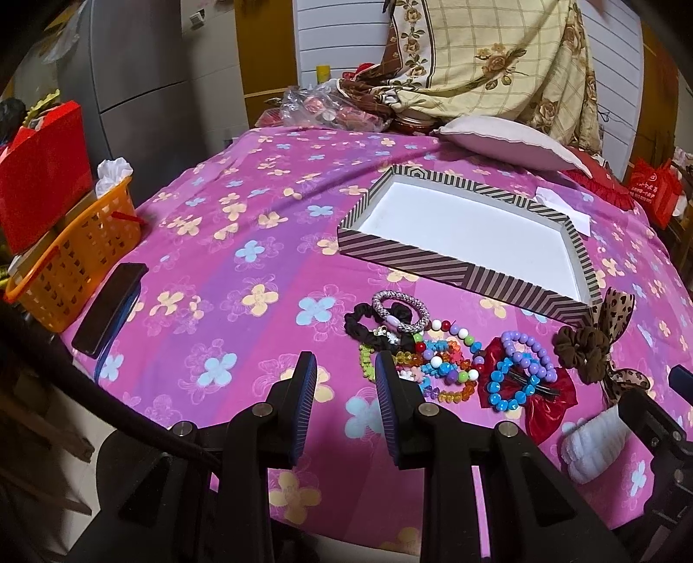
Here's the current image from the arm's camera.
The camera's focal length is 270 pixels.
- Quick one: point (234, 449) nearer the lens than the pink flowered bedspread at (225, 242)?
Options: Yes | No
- Yes
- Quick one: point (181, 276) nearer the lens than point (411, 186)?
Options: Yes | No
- Yes
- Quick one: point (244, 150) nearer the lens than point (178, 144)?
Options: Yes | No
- Yes
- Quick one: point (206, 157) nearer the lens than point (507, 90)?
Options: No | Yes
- No
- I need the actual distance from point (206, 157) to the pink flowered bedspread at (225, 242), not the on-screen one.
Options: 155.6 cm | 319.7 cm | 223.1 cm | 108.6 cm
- 155.6 cm
